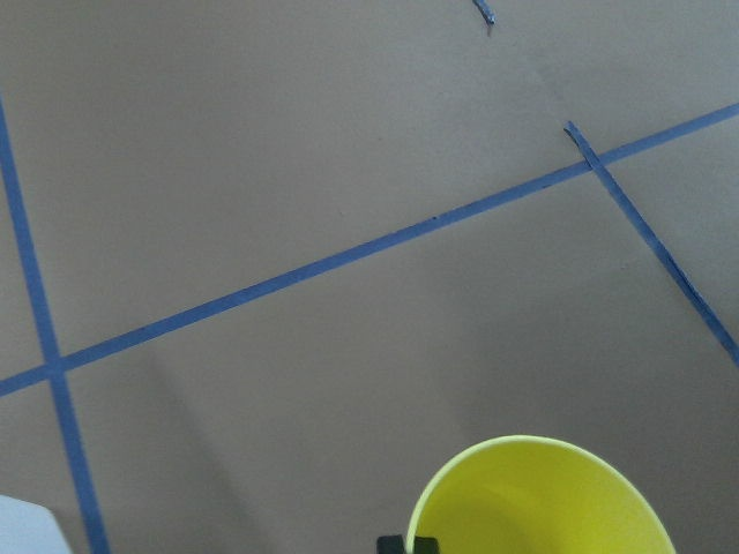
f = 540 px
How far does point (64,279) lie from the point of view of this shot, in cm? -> In this image, the depth of point (64,279) is roughly 35.4 centimetres.
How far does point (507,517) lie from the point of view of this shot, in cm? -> In this image, the depth of point (507,517) is roughly 22.5 centimetres.
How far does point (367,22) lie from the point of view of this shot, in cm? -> In this image, the depth of point (367,22) is roughly 45.9 centimetres.
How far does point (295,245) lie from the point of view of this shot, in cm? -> In this image, the depth of point (295,245) is roughly 37.2 centimetres.
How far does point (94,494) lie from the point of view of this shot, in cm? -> In this image, the depth of point (94,494) is roughly 30.3 centimetres.
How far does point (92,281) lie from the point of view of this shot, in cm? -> In this image, the depth of point (92,281) is roughly 35.5 centimetres.
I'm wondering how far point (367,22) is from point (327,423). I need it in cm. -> The estimated distance from point (367,22) to point (327,423) is 33.6 centimetres.
